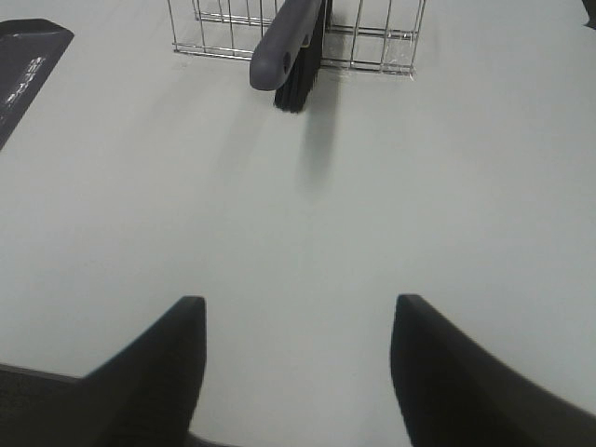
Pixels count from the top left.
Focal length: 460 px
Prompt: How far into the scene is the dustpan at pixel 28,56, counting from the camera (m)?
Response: 0.570 m

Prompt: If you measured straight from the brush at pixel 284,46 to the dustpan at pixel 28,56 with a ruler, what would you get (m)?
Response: 0.383 m

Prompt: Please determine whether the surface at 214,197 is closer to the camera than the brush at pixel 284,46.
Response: No

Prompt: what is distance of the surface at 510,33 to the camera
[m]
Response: 0.624 m

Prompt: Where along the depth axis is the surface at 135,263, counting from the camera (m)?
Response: 0.397 m

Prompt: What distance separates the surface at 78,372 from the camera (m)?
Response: 0.341 m

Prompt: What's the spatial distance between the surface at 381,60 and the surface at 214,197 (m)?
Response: 0.286 m

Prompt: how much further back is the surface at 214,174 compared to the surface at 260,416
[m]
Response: 0.137 m

